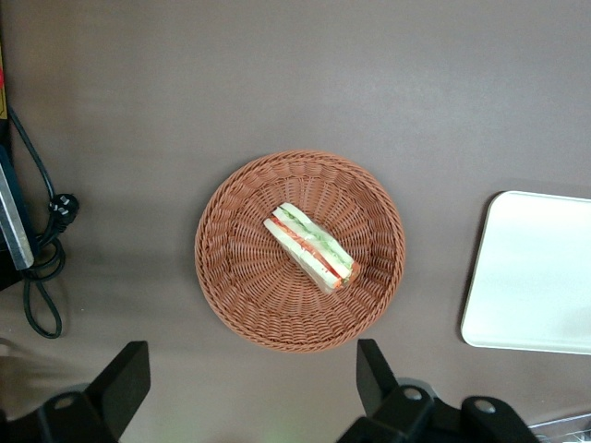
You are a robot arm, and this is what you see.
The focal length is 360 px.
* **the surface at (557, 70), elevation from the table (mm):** 0
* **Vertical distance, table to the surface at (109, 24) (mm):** 0
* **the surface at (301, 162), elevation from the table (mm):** 43
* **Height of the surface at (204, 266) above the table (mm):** 54
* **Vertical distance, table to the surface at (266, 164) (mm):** 54
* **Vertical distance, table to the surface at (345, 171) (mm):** 46
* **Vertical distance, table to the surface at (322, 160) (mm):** 53
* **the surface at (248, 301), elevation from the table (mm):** 15
